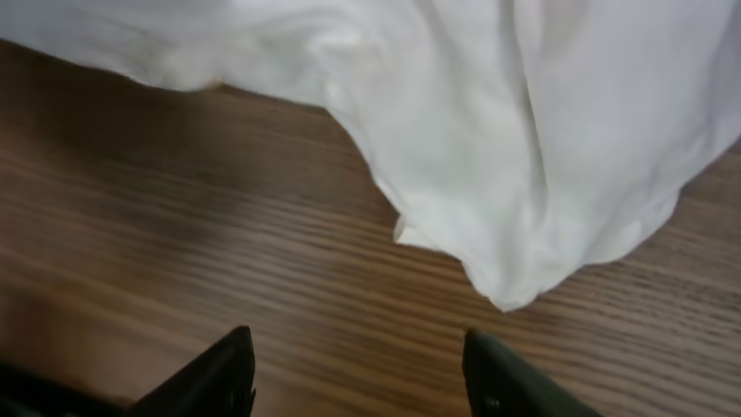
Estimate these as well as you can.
the white fabric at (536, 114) ahead of fingertips along the gripper's axis (mm) = 72
